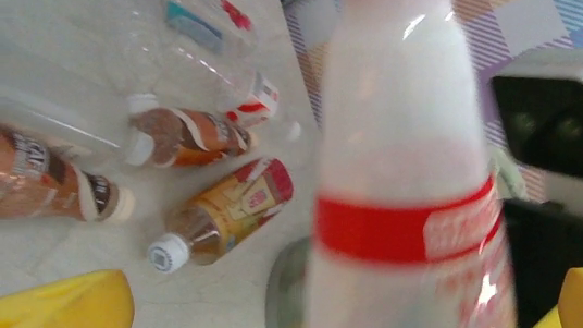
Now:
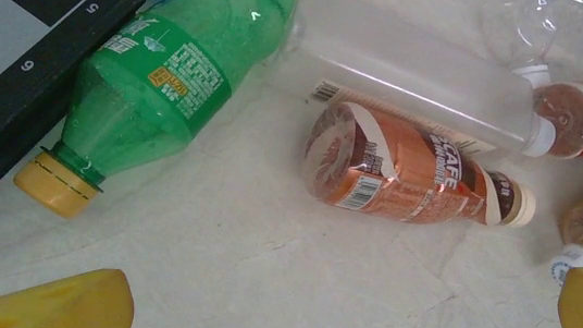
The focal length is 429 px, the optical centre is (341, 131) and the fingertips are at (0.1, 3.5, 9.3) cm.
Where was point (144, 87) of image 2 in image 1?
out of view
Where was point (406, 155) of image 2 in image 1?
out of view
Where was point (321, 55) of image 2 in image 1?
out of view
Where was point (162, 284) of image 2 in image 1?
out of view
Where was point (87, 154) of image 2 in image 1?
out of view
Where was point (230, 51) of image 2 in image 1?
out of view
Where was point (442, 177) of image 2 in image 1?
[22, 168]
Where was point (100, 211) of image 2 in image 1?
out of view
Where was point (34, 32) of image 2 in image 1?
out of view
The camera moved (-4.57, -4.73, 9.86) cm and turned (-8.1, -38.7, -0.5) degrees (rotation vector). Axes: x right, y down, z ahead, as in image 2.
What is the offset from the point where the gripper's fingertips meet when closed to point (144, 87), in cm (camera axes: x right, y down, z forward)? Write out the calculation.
In image 1: out of view, so can't triangulate
Depth ≈ 18.6 cm
Right of the camera = (x - centre x) × depth / focal length = (144 - 341) × 18.6 / 429 = -8.5 cm
Down from the camera = (y - centre y) × depth / focal length = (87 - 131) × 18.6 / 429 = -1.9 cm
From the fingertips = (right, down, depth) - fingertips = (-8.5, -1.9, 18.6) - (0.1, 3.5, 9.3) = (-8.6, -5.4, 9.3) cm
Between the fingers? no
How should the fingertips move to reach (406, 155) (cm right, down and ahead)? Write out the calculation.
In image 1: out of view, so can't triangulate
Depth ≈ 22.7 cm
Right of the camera = (x - centre x) × depth / focal length = (406 - 341) × 22.7 / 429 = 3.4 cm
Down from the camera = (y - centre y) × depth / focal length = (155 - 131) × 22.7 / 429 = 1.3 cm
From the fingertips = (right, down, depth) - fingertips = (3.4, 1.3, 22.7) - (0.1, 3.5, 9.3) = (3.3, -2.2, 13.4) cm
Between the fingers? no
